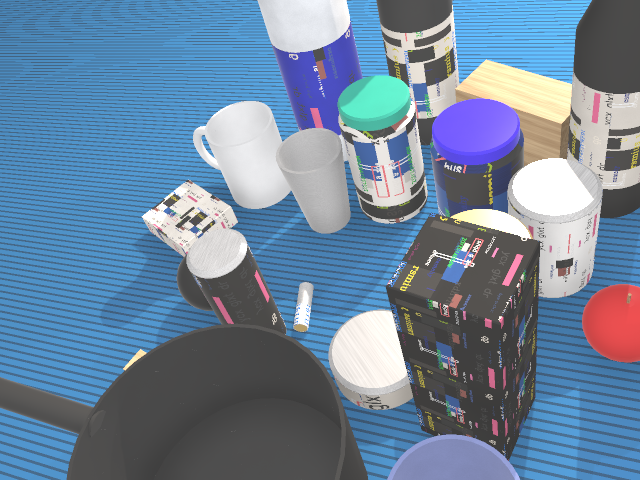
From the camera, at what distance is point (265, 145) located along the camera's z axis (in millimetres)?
711

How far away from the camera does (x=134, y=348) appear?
0.672 m

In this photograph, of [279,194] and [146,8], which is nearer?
[279,194]

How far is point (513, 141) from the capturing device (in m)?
0.557

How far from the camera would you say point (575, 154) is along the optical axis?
0.617 m

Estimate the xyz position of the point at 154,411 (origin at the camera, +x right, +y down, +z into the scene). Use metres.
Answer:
(-0.137, 0.142, 0.548)

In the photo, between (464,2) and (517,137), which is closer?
(517,137)

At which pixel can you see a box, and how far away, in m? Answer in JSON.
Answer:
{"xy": [469, 329], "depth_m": 0.387}

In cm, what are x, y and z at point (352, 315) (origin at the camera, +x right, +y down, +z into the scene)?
(3.1, 7.3, 63.8)

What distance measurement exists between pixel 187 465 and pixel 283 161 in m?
0.304

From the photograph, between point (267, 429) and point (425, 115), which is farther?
point (425, 115)

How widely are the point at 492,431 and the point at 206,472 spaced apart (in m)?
0.244

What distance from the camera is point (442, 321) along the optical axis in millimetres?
396

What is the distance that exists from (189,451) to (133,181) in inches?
15.75

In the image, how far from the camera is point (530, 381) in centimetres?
50.2

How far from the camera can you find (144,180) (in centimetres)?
85.0

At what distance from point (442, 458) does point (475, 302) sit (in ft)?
0.415

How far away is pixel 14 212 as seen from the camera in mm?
867
